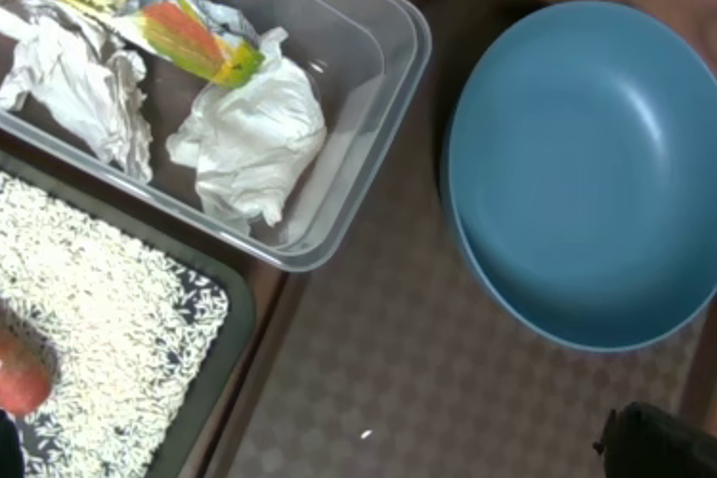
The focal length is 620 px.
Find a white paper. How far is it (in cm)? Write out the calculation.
Pixel: (77, 69)
Opposite edges: (52, 113), (96, 24)
Apparent size = sqrt((96 - 52)^2 + (113 - 24)^2) = 99 px
Actual size ≈ 5.1 cm
Depth = focal length * actual size / apparent size = 620 * 5.1 / 99 = 31.9 cm
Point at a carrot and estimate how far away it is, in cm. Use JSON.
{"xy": [8, 373], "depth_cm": 29.3}
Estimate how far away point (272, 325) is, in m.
0.350
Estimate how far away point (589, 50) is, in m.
0.390
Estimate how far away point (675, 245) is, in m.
0.394
